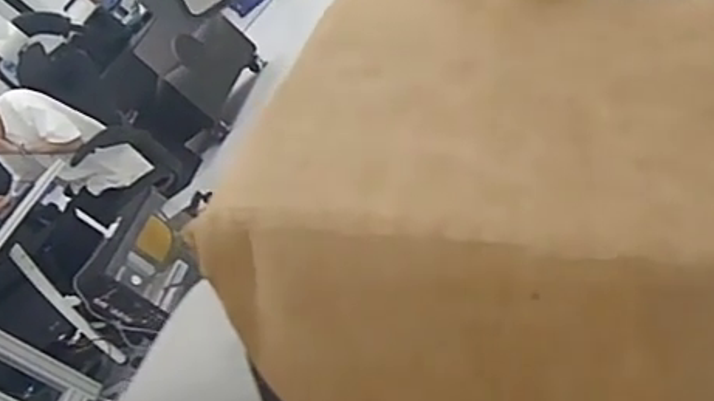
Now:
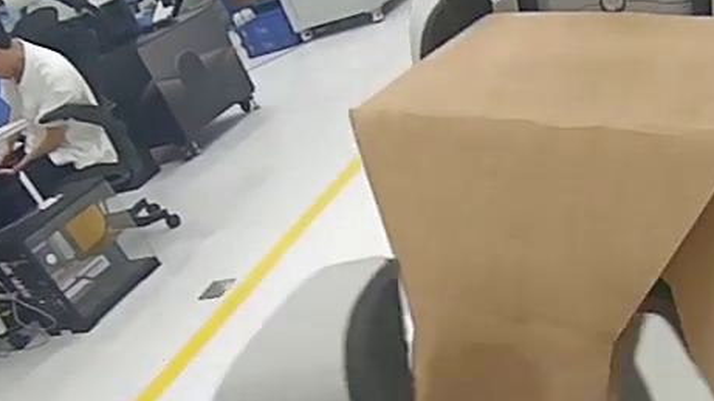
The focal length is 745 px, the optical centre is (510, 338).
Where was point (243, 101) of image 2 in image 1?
[250, 63]
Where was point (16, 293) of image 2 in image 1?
[119, 321]
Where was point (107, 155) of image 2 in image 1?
[141, 168]
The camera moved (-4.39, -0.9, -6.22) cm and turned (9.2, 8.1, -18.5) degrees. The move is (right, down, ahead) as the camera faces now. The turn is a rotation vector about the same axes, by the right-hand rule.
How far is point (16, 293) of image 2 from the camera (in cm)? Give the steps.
Same point in image 1: (119, 321)
Lens distortion: too large to triangulate
Depth ≈ 279.6 cm
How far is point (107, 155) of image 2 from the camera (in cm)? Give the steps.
Same point in image 1: (141, 168)
Lens distortion: too large to triangulate
Depth ≈ 317.1 cm
